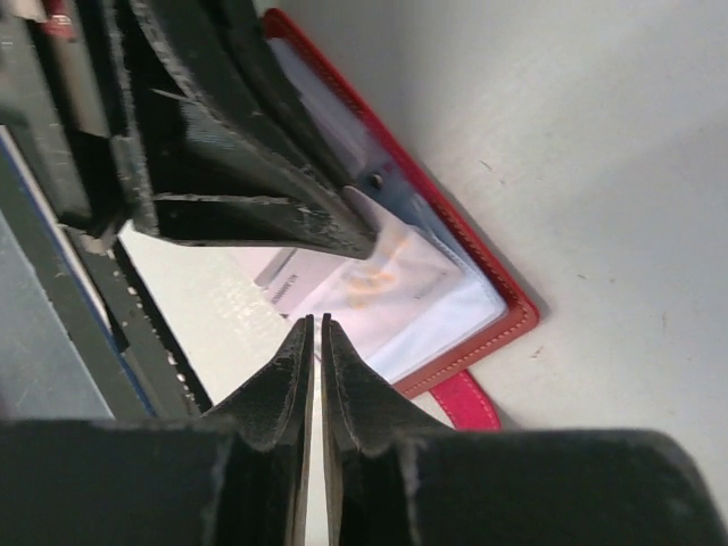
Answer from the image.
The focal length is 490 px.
The camera depth at the spot at pixel (694, 324) is 15.6 centimeters.
Looking through the camera, the spot at pixel (510, 170) is about 17.0 centimeters away.
The spot at pixel (29, 57) is at a depth of 11.1 centimeters.
From the lens, the spot at pixel (107, 506) is about 2.8 centimeters away.
When the spot at pixel (635, 114) and the spot at pixel (336, 360) are compared by camera distance, the farther is the spot at pixel (635, 114).
From where the picture was taken, the spot at pixel (71, 197) is about 14.8 centimeters away.
